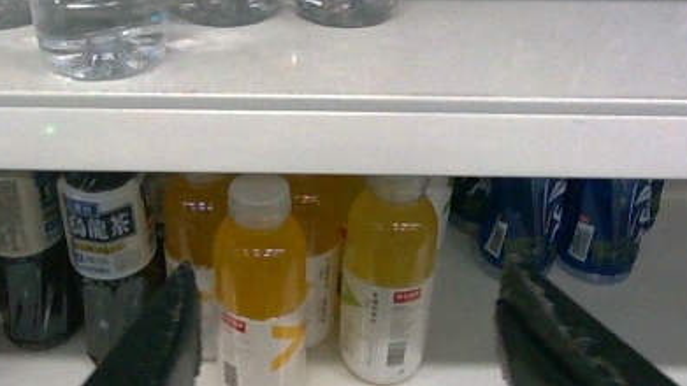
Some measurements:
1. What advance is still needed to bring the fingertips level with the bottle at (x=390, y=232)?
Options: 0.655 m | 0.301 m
0.301 m
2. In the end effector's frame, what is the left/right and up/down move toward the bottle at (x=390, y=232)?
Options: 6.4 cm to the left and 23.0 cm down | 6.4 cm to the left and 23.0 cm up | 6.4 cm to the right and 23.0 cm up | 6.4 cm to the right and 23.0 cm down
6.4 cm to the right and 23.0 cm down
